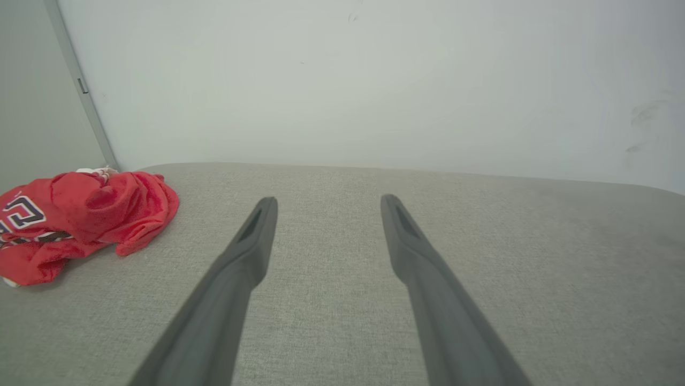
**Question:** Estimate the real-world distance between the garment at (80, 220) and the grey vertical strip at (80, 86). Use inches. Round it. Don't use digits.
**Answer:** twenty-four inches

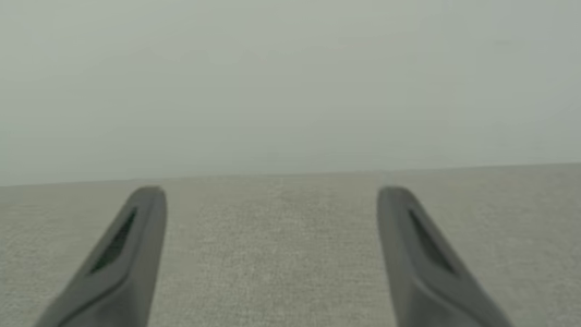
**Question:** Estimate the real-world distance between the surface at (293, 2) and the surface at (176, 26). Use inches. Round it. Don't use digits.
**Answer:** six inches

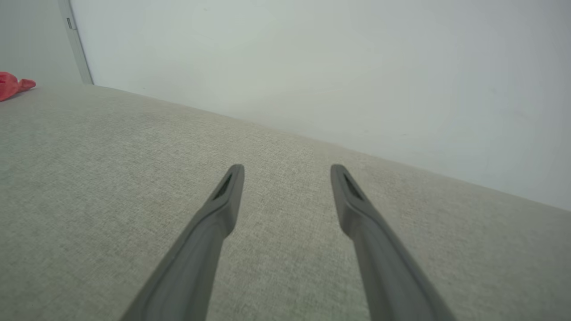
**Question:** Estimate the real-world distance between the surface at (330, 25) and the white wall at (312, 66). Use inches. Round it. Don't use digits.
**Answer:** three inches

